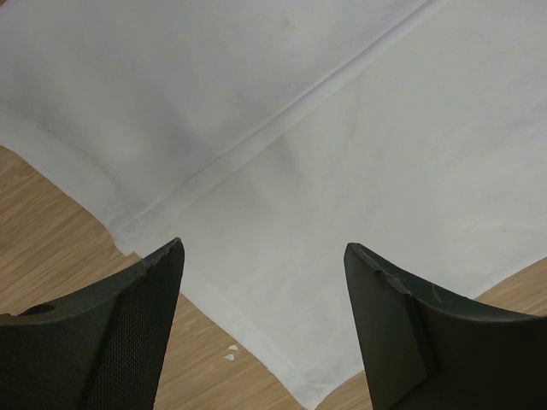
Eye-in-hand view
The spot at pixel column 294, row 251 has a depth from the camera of 22.6 centimetres.
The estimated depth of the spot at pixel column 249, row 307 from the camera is 24.1 centimetres.
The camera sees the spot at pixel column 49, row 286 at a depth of 20.9 centimetres.
